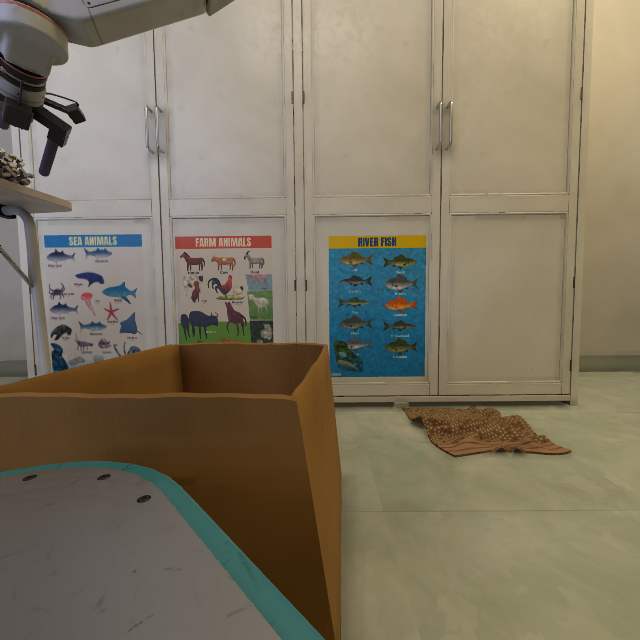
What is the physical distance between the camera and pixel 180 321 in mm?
1144

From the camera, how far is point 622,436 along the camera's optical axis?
35.04 inches

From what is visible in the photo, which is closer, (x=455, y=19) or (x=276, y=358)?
(x=276, y=358)

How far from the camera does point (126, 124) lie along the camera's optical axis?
1103 millimetres

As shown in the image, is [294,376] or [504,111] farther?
[504,111]

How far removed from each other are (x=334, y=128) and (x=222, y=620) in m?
1.259

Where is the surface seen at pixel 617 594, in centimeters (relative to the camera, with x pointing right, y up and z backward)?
(39.6, -36.5, -41.6)

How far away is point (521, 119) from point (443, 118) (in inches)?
10.83

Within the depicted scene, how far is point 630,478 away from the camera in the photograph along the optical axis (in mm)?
683

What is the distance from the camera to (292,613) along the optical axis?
136mm

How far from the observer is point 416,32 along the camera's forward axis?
42.46 inches

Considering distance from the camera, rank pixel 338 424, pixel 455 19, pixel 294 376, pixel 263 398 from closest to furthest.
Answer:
pixel 263 398 → pixel 294 376 → pixel 338 424 → pixel 455 19

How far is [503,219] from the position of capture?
1.115 metres

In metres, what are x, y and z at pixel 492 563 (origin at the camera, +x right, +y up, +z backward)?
(0.258, -0.364, -0.467)

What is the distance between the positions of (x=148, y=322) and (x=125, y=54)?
3.073 feet

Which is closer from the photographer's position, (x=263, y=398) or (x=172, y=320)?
(x=263, y=398)

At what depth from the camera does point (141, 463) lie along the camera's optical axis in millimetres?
316

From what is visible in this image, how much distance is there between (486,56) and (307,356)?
1228 mm

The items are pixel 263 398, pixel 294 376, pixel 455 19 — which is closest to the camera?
pixel 263 398

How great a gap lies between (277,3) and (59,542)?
1511 millimetres

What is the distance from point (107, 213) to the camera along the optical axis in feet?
3.662

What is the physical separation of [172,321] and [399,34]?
128.2cm

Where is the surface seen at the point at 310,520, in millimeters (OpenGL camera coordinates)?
(-10, -203, -317)
